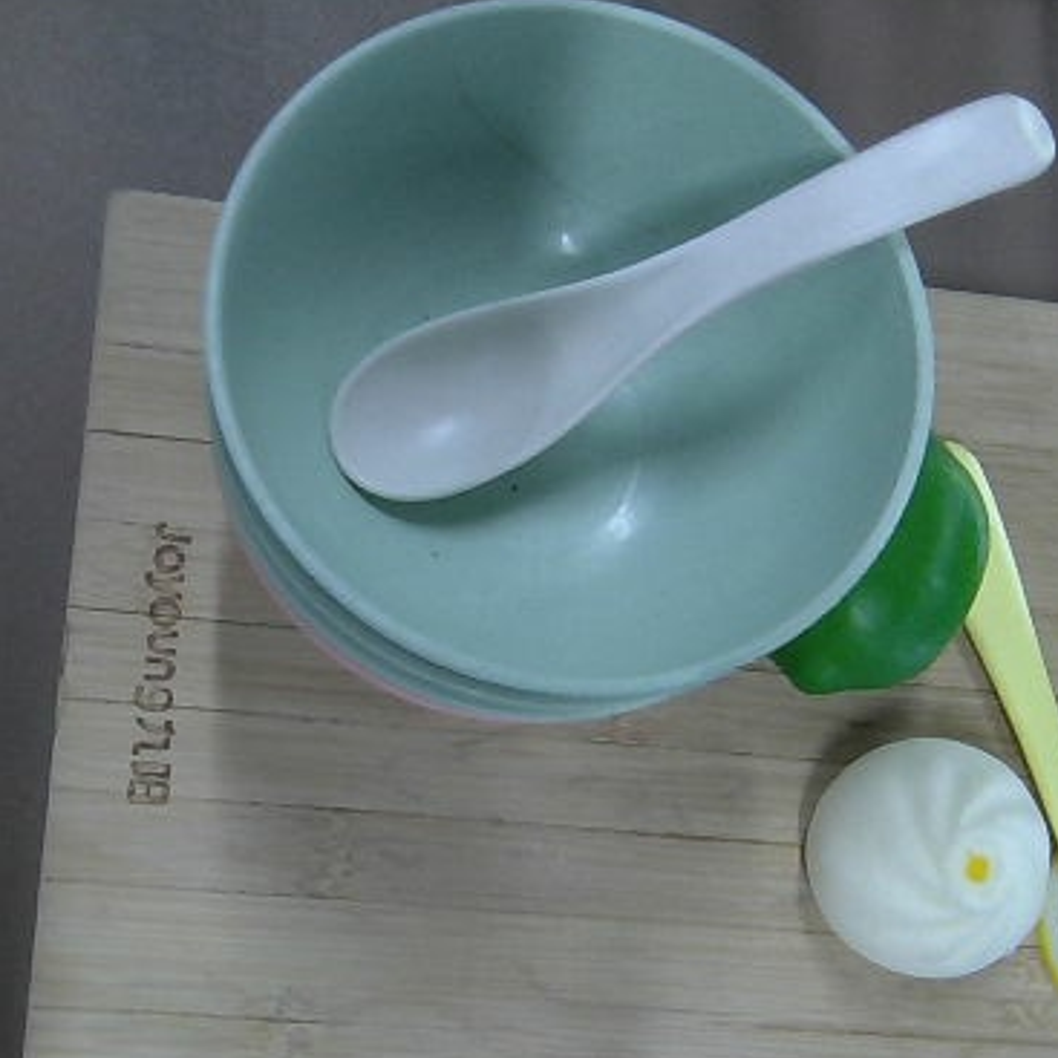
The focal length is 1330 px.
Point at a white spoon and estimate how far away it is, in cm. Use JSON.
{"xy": [454, 402], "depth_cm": 28.3}
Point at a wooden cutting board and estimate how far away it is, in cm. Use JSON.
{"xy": [353, 921], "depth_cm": 33.9}
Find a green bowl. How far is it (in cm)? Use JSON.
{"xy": [500, 148], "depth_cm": 28.1}
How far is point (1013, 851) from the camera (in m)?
0.325
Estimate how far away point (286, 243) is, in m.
0.258
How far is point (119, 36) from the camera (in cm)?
35.4
